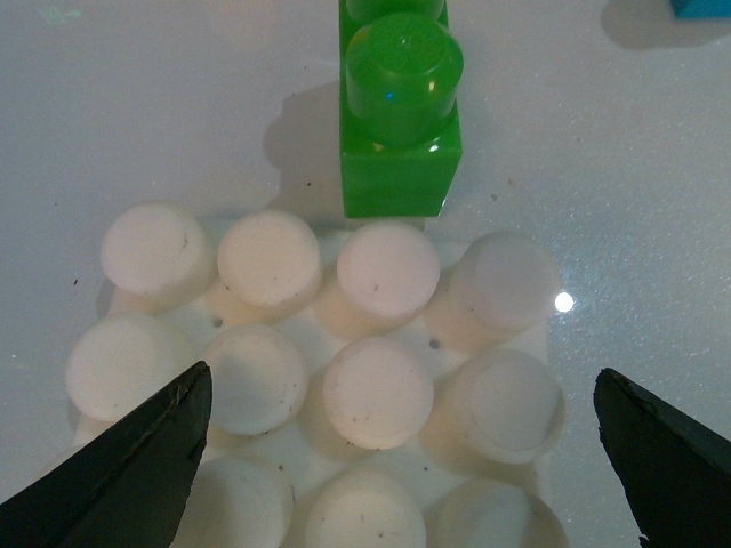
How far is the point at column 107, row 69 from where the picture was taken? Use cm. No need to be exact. Depth: 19 centimeters.
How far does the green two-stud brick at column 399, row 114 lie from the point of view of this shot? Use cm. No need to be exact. 11 centimeters or so.
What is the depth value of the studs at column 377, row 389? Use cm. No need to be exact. Somewhere near 11 centimeters.
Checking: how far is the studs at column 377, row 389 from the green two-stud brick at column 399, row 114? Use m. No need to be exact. Best guess: 0.07 meters.
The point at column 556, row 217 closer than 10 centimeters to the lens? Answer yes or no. No
